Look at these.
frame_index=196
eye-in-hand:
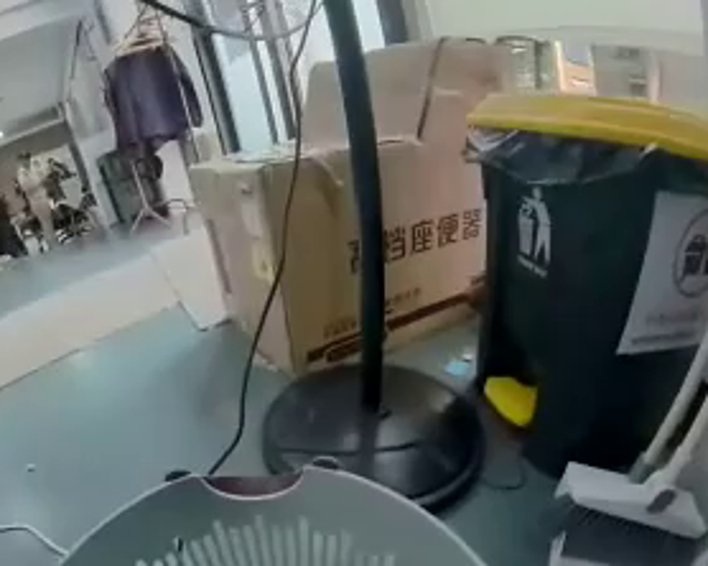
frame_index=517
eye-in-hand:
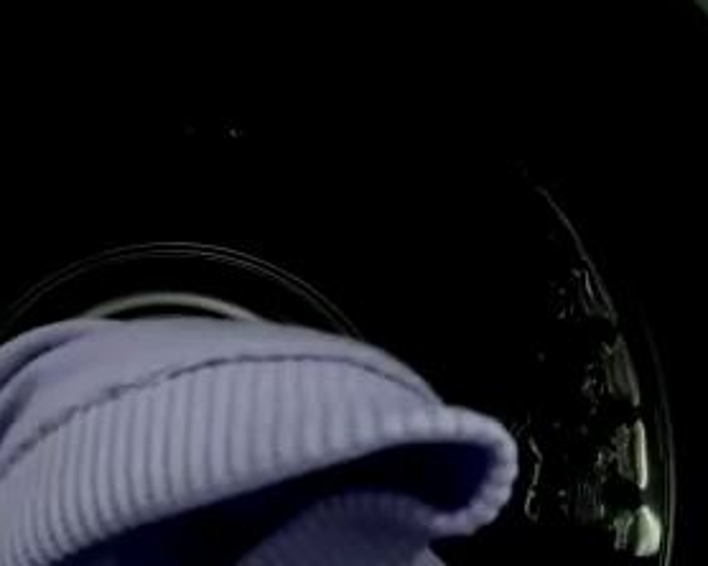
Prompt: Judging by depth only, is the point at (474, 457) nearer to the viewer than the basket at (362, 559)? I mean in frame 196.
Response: no

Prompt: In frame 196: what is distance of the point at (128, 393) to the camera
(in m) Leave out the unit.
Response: 0.834

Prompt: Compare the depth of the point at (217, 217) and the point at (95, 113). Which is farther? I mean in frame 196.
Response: point at (95, 113)

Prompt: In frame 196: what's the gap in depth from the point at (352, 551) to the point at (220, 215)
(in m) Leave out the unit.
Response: 0.647

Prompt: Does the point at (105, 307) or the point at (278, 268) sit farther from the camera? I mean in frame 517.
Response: point at (278, 268)

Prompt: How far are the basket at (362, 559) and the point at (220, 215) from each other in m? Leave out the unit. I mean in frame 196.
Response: 0.824

